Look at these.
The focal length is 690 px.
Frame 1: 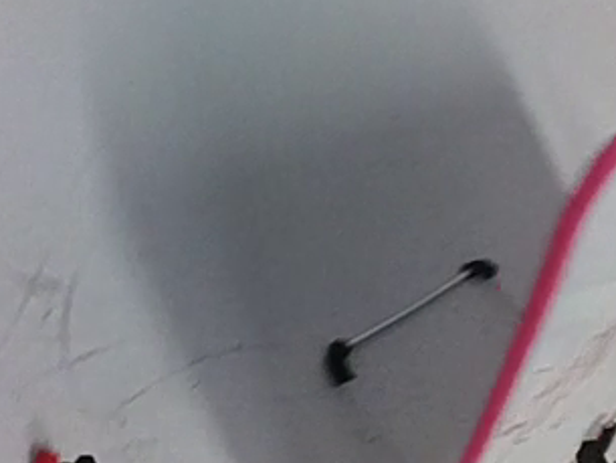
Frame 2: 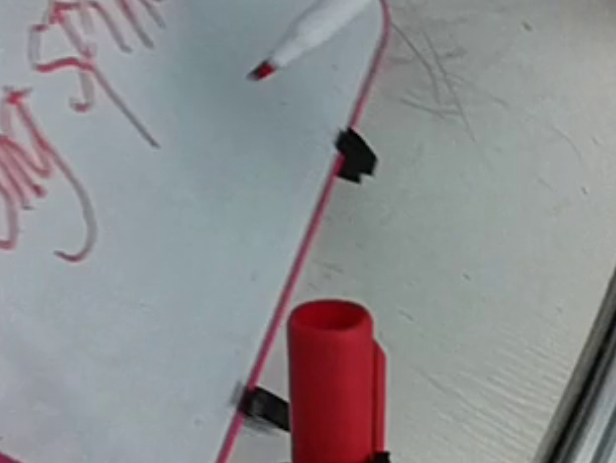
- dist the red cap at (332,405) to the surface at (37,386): 0.184m
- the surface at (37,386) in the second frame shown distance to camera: 0.235m
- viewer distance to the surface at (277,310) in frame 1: 0.390m
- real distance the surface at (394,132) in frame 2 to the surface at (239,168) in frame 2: 0.146m
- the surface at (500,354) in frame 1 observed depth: 0.461m
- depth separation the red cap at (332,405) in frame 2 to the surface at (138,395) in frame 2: 0.187m
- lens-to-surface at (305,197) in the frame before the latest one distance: 0.429m
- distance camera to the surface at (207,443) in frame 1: 0.340m
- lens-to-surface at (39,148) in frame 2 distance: 0.237m
